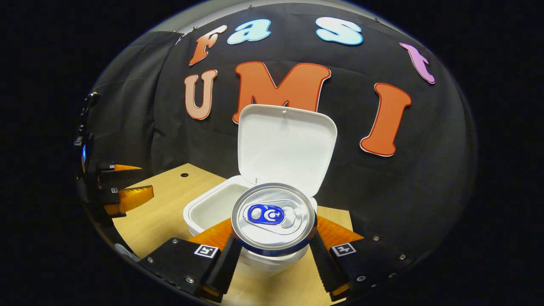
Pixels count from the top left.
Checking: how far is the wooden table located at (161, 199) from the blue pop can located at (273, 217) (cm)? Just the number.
64.6
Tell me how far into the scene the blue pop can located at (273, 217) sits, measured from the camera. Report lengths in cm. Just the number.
9.8
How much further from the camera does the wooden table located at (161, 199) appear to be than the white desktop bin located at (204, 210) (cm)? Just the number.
23.5
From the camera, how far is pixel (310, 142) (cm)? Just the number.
21.1
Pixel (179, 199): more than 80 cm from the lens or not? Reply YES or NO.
NO
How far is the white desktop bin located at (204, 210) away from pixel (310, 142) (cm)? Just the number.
23.0
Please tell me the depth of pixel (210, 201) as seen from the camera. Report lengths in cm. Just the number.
22.0
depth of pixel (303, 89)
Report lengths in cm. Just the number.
35.1
